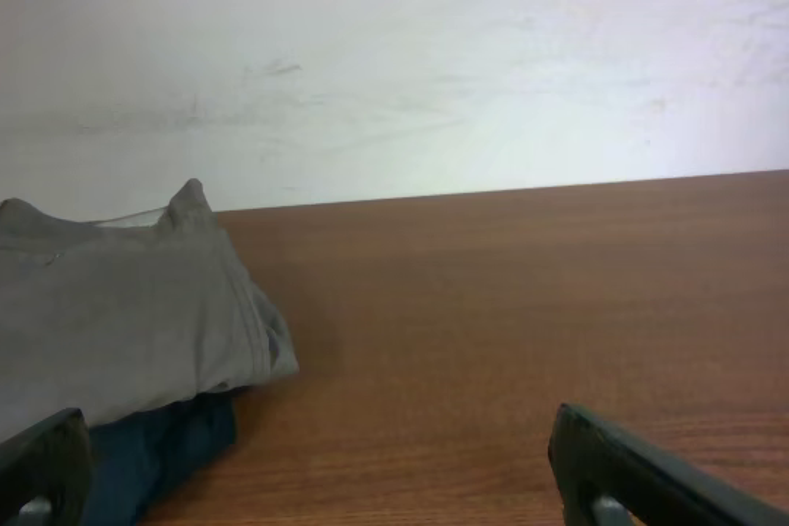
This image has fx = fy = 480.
gripper-frame offset to the navy garment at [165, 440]: left: 3 inches, down: 5 inches, forward: 5 inches
the cloth at [57, 314] distance from viewpoint: 11 inches
lateral move to align with the cloth at [57, 314]: left: 6 inches
